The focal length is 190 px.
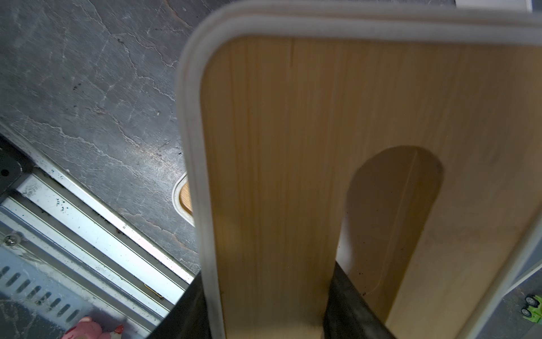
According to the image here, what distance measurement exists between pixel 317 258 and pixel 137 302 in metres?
0.26

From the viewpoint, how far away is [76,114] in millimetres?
188

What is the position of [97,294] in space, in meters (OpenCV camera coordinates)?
(-0.191, 0.138, 0.210)

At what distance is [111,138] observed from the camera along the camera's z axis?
0.644 feet

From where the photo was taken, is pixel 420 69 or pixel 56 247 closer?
pixel 420 69

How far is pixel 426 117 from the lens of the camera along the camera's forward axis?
0.198 feet

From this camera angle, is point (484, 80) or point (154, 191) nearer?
point (484, 80)

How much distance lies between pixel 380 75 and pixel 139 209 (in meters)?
0.25

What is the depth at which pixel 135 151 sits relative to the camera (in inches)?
7.95

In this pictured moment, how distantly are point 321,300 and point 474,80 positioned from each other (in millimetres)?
92

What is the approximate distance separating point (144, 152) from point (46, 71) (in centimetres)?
10.7

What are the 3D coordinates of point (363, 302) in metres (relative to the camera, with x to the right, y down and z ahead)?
(0.032, 0.045, 0.065)

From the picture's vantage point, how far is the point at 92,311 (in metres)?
0.21

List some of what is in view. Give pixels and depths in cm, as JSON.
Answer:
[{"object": "held lid", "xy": [279, 147], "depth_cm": 5.6}]

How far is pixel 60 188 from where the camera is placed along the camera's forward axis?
0.19m

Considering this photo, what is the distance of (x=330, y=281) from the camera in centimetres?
7.5

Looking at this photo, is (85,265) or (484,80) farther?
(85,265)

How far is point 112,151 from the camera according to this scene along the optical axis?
0.649ft
